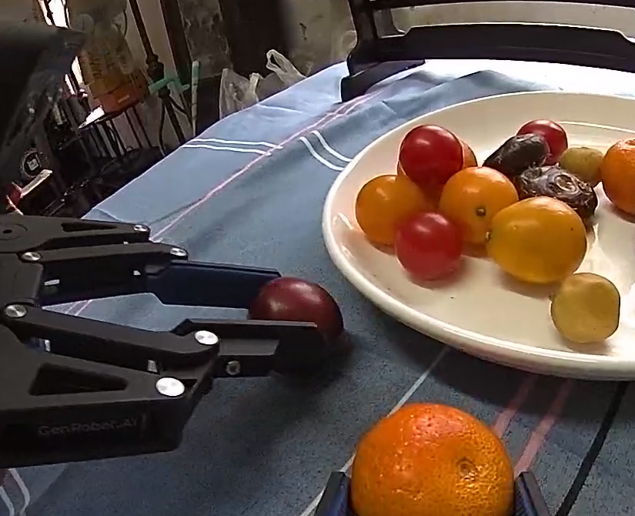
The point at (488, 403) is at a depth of 156 mm.
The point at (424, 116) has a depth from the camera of 306 mm.
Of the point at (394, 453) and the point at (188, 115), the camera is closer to the point at (394, 453).
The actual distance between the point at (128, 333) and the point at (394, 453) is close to 82 mm.
